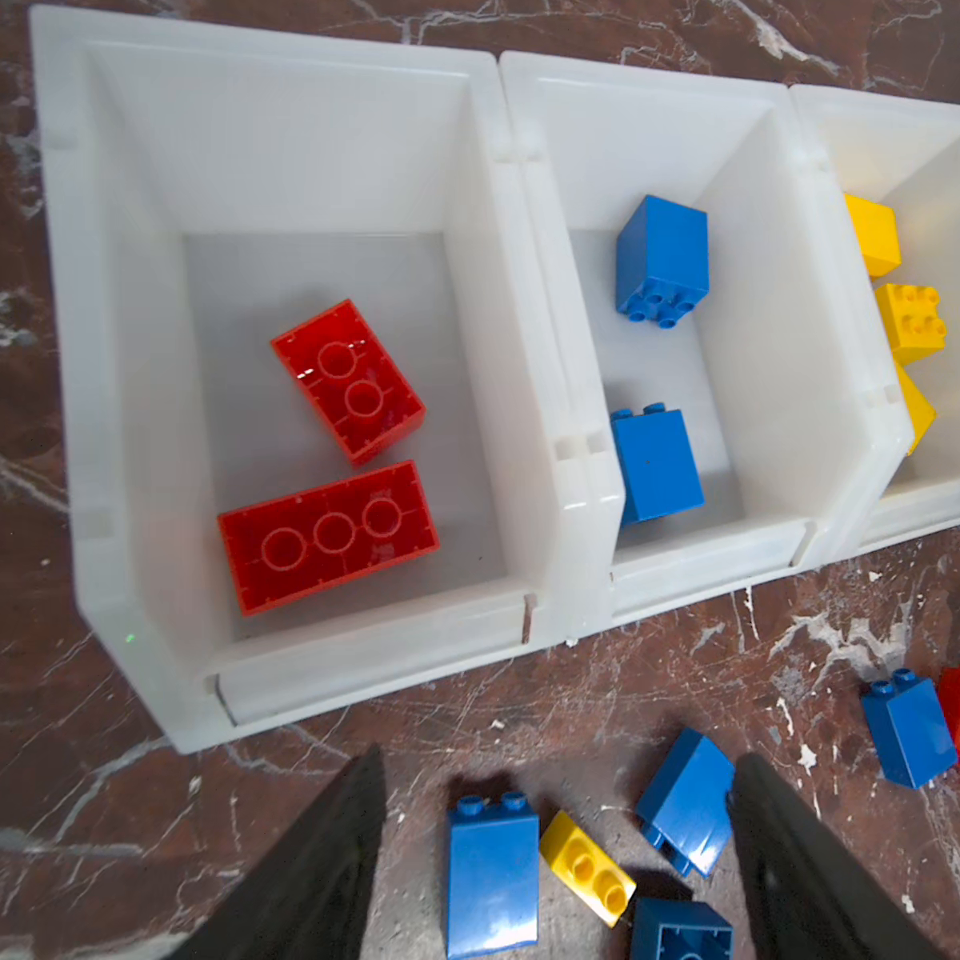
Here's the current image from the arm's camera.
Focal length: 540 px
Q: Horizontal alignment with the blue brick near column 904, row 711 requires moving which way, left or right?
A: right
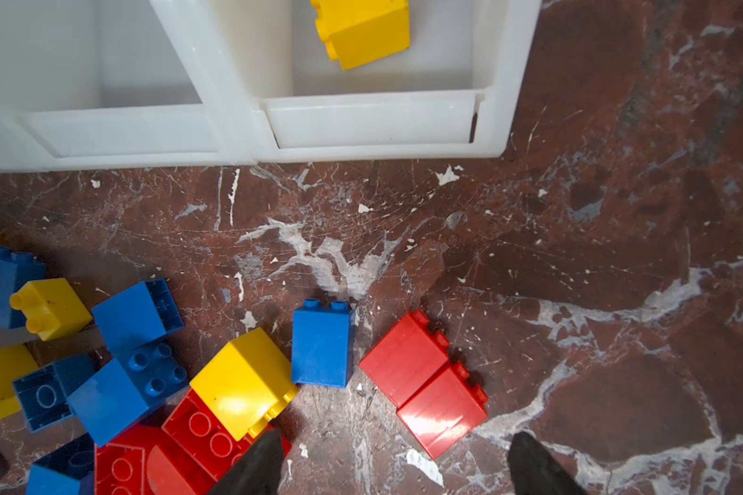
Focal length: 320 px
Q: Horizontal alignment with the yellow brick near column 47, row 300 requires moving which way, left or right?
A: left
